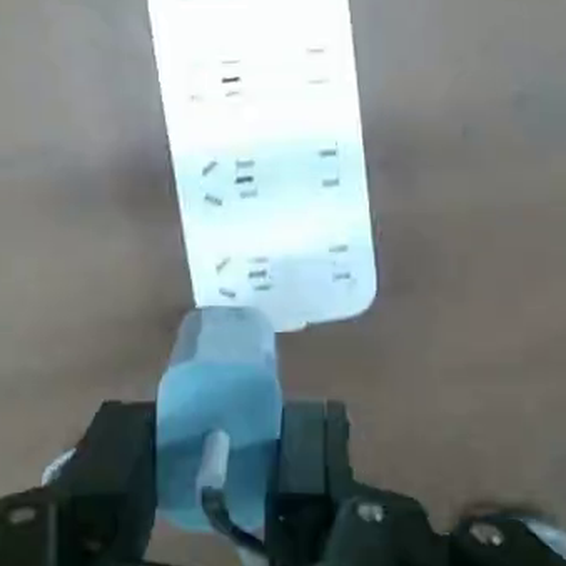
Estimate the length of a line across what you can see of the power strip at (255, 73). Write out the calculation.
Real span ≈ 8.1 cm
Edges: (159, 84), (354, 62)
Apparent span = √((354 − 159)² + (84 − 62)²) = 196 px
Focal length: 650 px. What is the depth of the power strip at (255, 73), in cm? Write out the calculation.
Depth = focal length × real span ÷ apparent span = 650 × 8.1 ÷ 196 = 26.9 cm
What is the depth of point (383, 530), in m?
0.098
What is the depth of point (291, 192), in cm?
27.3
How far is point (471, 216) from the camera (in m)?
0.304
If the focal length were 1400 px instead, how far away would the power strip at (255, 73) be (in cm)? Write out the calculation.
Depth = focal length × real span ÷ apparent span = 1400 × 8.1 ÷ 196 = 57.9 cm
